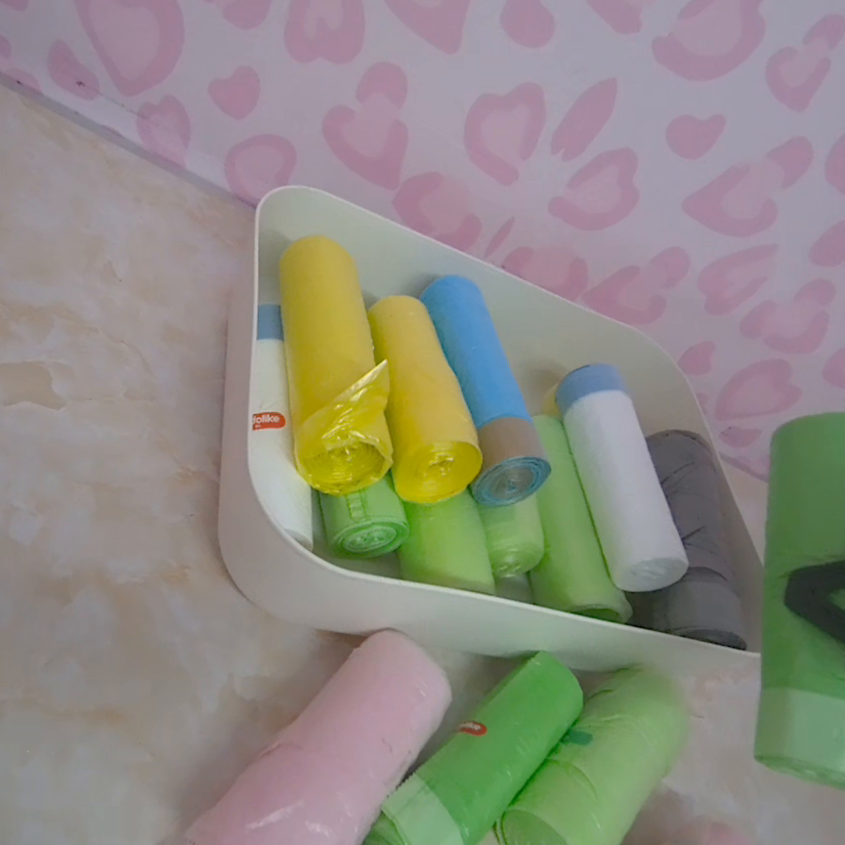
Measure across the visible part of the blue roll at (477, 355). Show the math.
Actual span ≈ 15.0 cm
Opposite edges: (457, 276), (516, 501)
Apparent span = √((516 − 457)² + (501 − 276)²) = 233 px
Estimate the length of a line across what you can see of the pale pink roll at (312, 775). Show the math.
Actual span ≈ 5.1 cm
Opposite edges: (269, 746), (375, 818)
Apparent span = √((375 − 269)² + (818 − 746)²) = 128 px
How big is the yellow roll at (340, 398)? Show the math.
Actual span ≈ 13.7 cm
Opposite edges: (326, 238), (349, 493)
Apparent span = √((349 − 326)² + (493 − 238)²) = 256 px
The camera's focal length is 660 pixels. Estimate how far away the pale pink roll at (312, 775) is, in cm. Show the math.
Depth = focal length × actual span ÷ apparent span = 660 × 5.1 ÷ 128 = 26.3 cm
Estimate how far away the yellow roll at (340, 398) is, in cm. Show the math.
Depth = focal length × actual span ÷ apparent span = 660 × 13.7 ÷ 256 = 35.3 cm
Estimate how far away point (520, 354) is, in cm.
52.0
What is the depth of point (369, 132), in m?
0.48
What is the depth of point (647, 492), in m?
0.40
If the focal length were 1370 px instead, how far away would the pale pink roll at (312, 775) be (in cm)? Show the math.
Depth = focal length × actual span ÷ apparent span = 1370 × 5.1 ÷ 128 = 54.6 cm
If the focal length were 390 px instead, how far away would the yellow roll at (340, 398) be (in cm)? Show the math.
Depth = focal length × actual span ÷ apparent span = 390 × 13.7 ÷ 256 = 20.9 cm
